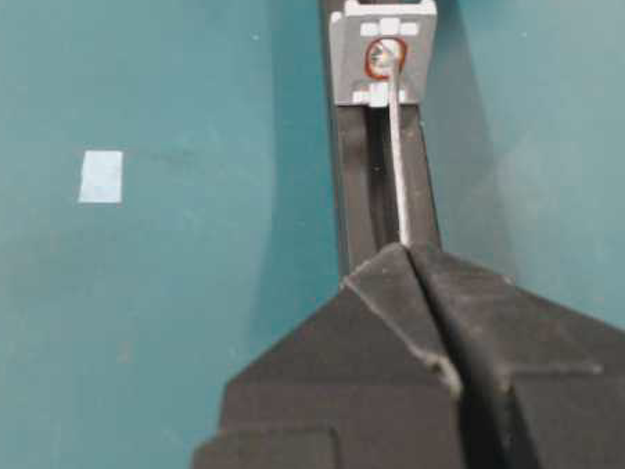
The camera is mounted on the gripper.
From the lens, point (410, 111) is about 20.8 centimetres away.
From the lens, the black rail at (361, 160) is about 19.8 centimetres away.
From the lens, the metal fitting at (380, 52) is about 19.4 centimetres away.
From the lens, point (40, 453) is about 19.5 centimetres away.
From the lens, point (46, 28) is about 27.4 centimetres away.
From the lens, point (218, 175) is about 24.3 centimetres away.
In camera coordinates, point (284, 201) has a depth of 23.9 centimetres.
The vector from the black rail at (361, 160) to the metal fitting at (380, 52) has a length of 2.4 centimetres.
